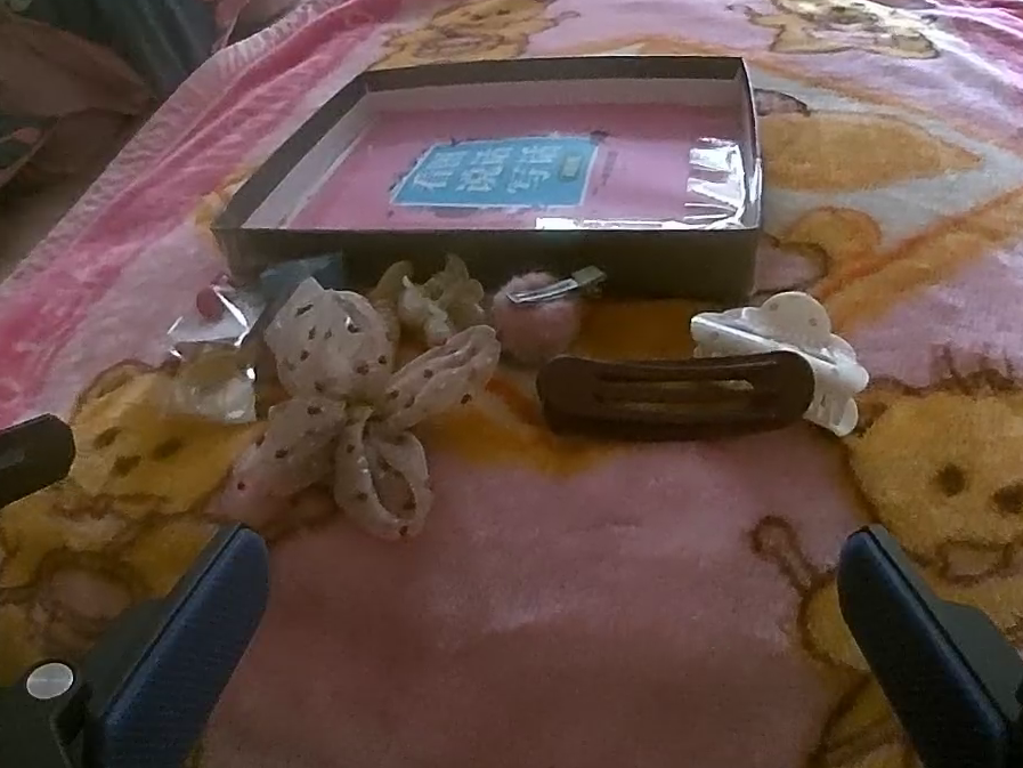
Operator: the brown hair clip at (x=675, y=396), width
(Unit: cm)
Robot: around 3 cm
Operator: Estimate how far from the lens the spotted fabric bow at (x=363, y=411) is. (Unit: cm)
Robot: around 27 cm
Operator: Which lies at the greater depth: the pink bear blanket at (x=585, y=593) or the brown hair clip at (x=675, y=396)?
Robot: the brown hair clip
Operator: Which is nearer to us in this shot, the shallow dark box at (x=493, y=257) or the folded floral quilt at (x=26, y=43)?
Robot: the shallow dark box
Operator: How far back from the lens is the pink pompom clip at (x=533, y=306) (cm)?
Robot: around 30 cm
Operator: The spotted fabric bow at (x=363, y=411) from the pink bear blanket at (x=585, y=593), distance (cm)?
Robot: around 11 cm
